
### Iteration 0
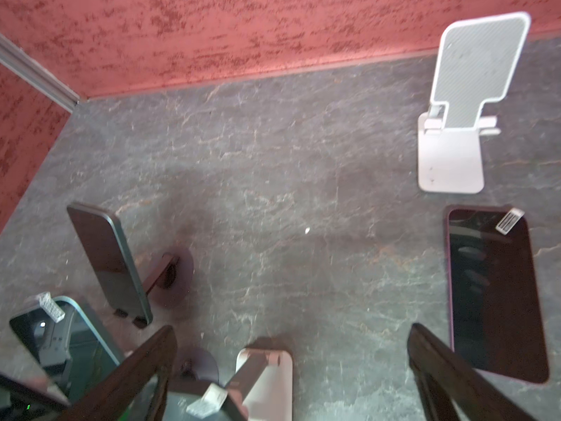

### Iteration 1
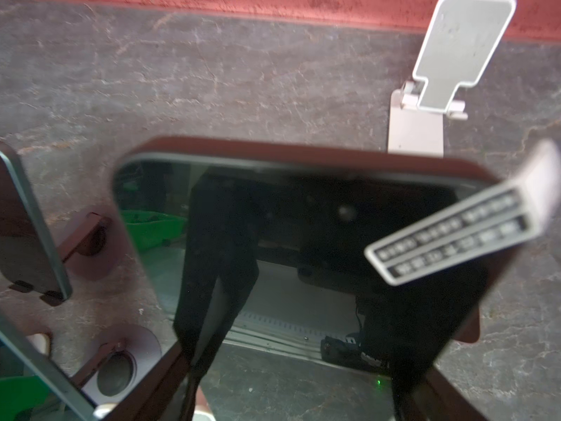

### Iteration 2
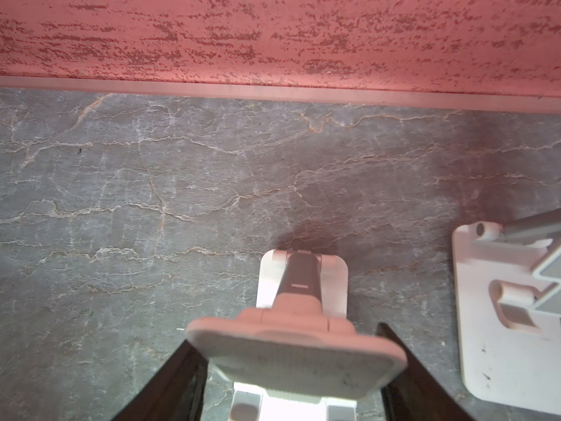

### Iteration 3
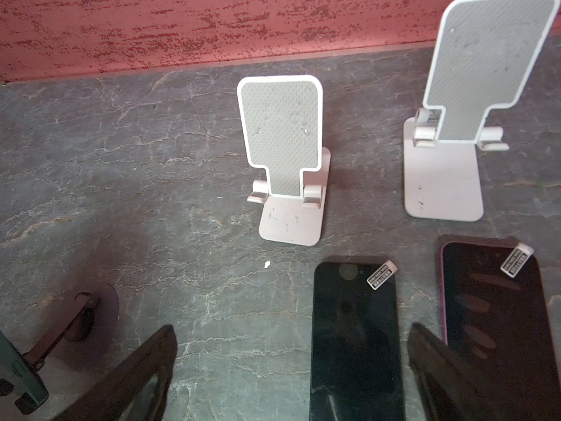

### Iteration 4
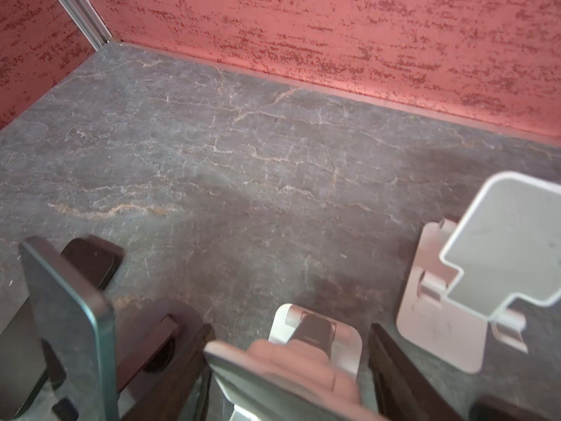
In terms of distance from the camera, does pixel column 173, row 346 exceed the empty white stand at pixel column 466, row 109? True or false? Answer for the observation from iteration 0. false
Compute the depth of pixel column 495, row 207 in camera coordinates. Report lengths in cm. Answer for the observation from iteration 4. I'd say 13.7 centimetres.
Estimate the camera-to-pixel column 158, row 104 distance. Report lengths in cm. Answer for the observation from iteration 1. That's 33.8 centimetres.
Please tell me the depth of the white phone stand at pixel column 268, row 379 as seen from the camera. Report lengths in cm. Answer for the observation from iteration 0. It's about 26.5 centimetres away.
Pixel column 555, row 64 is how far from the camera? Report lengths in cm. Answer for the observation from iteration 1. 32.0 centimetres or so.
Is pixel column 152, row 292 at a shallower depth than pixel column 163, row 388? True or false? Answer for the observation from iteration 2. false
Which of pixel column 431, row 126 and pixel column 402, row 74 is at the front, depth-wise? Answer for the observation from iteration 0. Pixel column 431, row 126 is the nearer one.
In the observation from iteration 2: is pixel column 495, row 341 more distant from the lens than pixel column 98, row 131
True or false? false
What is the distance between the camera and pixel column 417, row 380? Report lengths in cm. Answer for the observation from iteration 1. It's about 6.6 centimetres away.
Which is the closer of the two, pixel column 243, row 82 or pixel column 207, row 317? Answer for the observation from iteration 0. Pixel column 207, row 317, it seems.
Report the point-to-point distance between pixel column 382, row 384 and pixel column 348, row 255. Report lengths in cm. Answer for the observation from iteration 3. 9.8 centimetres
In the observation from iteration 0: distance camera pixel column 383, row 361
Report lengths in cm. Roughly 23.9 centimetres.
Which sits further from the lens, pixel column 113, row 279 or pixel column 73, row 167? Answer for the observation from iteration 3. Looks like pixel column 73, row 167.
